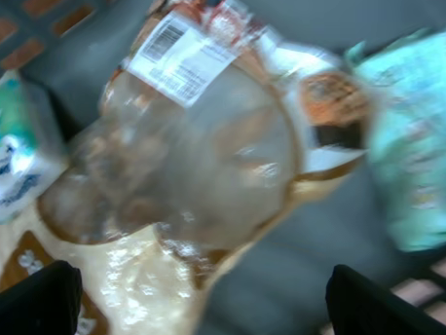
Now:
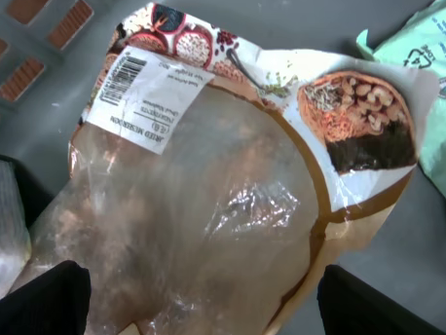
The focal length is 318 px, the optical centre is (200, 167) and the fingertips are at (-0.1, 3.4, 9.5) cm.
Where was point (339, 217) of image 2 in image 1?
[307, 178]
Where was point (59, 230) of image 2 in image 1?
[92, 151]
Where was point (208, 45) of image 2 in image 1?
[235, 31]
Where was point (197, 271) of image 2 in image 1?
[201, 197]
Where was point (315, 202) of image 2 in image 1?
[293, 164]
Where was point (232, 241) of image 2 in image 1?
[230, 181]
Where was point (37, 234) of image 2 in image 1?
[72, 151]
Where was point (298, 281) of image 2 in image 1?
[270, 217]
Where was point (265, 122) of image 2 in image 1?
[267, 101]
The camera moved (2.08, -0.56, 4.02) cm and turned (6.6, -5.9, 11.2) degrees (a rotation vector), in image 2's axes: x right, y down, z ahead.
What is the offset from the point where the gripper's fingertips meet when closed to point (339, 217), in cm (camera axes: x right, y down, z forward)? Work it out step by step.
In image 1: (307, 178)
Lens distortion: small
With the camera's turn undone = (307, 178) rotated by (-6.6, 5.9, -11.2) degrees = (349, 191)
Parallax in y = 191 - 217 = -26 px
Pixels from centre = 191 - 167 = 24 px
Depth = (focal length · move down - pixels from centre · move ahead) / parallax = (318 · (-0.56) - 24 · 4.02) / (-26) = (-178.08 - 96.48) / (-26) = -274.56 / (-26) = 10.6 cm
Right of the camera = (x - centre x) · depth / focal length = (339 - 200) · 10.6 / 318 = 4.6 cm
Down from the camera = (y - centre y) · depth / focal length = (217 - 167) · 10.6 / 318 = 1.7 cm
Offset = (right, down, depth) - fingertips = (4.6, 1.7, 10.6) - (-0.1, 3.4, 9.5) = (4.7, -1.7, 1.1) cm
Between the fingers? no
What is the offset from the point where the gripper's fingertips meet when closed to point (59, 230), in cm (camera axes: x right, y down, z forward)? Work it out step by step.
In image 1: (92, 151)
Lens distortion: small
With the camera's turn undone = (92, 151) rotated by (-6.6, 5.9, -11.2) degrees = (129, 205)
Parallax in x = 129 - 59 = 70 px
Pixels from centre = 129 - 200 = -71 px
Depth = (focal length · move right - pixels from centre · move ahead) / parallax = (318 · 2.08 - (-71) · 4.02) / 70 = (661.44 - (-285.42)) / 70 = 946.86 / 70 = 13.5 cm
Right of the camera = (x - centre x) · depth / focal length = (59 - 200) · 13.5 / 318 = -6.0 cm
Down from the camera = (y - centre y) · depth / focal length = (230 - 167) · 13.5 / 318 = 2.7 cm
Offset = (right, down, depth) - fingertips = (-6.0, 2.7, 13.5) - (-0.1, 3.4, 9.5) = (-5.9, -0.7, 4.0) cm
Between the fingers? no
